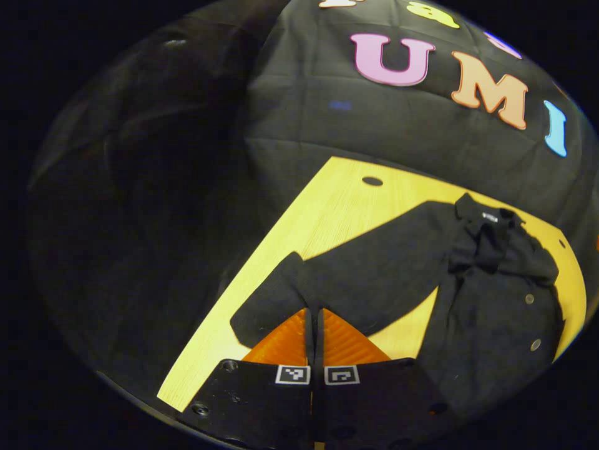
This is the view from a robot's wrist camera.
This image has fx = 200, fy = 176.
[request] Depth reading at pixel (330, 302)? In inches, please. Tell me briefly.
[reply] That's 7.5 in.
[request] which one is more distant pixel (395, 148) or the yellow table located at (330, 206)
Tell me briefly.
[reply] I'd go with pixel (395, 148).
[request] How far apart, point to point, are pixel (274, 286) and the yellow table located at (330, 206)? In inches, please. Tell me briefly.
[reply] Looks like 8.0 in.
[request] how far between pixel (330, 302) and pixel (245, 222)
In inches, please. Tell me briefly.
[reply] I get 29.5 in.
